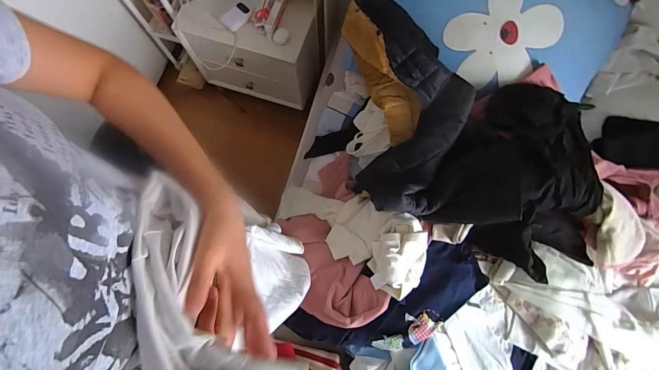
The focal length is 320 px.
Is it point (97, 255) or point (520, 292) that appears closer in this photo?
point (97, 255)

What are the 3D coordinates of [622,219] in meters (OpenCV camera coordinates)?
(0.658, 0.077, 0.720)

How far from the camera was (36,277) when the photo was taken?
7.03 inches

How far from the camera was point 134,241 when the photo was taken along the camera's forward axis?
0.26 m

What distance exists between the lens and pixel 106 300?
0.761 feet

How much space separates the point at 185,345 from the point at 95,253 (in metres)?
0.11

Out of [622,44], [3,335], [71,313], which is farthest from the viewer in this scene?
[622,44]

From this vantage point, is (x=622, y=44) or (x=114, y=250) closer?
(x=114, y=250)

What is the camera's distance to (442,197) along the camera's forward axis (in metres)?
0.77

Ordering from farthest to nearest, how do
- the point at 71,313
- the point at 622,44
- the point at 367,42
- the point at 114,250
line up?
the point at 622,44, the point at 367,42, the point at 114,250, the point at 71,313

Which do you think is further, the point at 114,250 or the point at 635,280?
the point at 635,280

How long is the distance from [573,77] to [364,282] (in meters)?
0.77

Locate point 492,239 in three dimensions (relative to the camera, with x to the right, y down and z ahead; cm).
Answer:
(40.1, 13.4, 79.0)

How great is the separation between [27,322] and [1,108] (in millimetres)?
124

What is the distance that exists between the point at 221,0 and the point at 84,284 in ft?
3.62

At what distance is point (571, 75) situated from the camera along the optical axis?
2.783 ft

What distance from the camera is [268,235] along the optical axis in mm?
550

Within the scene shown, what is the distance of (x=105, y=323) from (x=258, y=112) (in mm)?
1305

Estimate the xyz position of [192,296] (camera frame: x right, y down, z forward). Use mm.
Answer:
(-117, 95, 273)

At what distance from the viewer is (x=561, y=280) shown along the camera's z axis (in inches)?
29.42

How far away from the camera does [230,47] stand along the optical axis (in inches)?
41.61

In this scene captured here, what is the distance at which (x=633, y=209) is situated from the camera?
0.74 meters

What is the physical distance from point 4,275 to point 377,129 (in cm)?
78.7
